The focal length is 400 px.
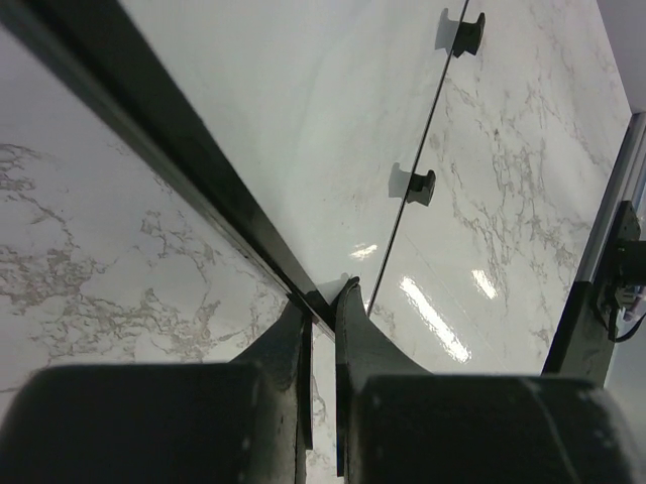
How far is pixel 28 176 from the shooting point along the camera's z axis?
16.0 centimetres

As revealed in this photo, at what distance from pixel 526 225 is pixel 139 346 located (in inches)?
14.84

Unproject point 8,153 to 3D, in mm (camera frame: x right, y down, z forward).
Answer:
(-128, -36, 156)

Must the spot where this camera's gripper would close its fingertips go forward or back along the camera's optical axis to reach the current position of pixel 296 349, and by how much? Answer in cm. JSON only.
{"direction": "back", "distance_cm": 6.4}

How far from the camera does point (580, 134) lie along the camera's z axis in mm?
502

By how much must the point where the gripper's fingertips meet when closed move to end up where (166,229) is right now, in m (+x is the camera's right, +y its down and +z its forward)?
(-0.078, -0.025, 0.044)

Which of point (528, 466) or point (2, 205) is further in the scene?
point (2, 205)

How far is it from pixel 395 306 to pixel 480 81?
9.05 inches

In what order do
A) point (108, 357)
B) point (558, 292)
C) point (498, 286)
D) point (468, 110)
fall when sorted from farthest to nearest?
1. point (558, 292)
2. point (498, 286)
3. point (468, 110)
4. point (108, 357)

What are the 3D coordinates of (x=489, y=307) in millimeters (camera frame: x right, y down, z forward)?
(148, 59, 364)

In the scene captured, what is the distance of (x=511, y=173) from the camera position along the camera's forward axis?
393mm

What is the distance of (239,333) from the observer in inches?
8.47

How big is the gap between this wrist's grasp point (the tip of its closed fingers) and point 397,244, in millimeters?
153

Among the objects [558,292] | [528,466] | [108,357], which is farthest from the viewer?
[558,292]

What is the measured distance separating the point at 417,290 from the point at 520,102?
24.8 centimetres

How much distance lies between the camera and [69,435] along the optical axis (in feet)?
0.101

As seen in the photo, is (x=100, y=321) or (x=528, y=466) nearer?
(x=528, y=466)

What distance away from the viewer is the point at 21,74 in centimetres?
16.0

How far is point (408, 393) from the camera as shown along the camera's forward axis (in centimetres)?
3.3

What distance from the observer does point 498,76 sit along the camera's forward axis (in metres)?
0.382

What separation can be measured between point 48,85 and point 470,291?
1.060 feet

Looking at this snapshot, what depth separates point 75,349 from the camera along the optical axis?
0.169 metres

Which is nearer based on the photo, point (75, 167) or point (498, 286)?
point (75, 167)

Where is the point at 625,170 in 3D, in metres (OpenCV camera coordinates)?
(0.446, -0.109, 0.588)

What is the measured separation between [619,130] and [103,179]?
2.281 feet

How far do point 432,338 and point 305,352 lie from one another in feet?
0.824

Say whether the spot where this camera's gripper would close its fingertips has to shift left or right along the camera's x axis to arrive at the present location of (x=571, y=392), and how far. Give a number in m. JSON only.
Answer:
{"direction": "right", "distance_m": 0.022}
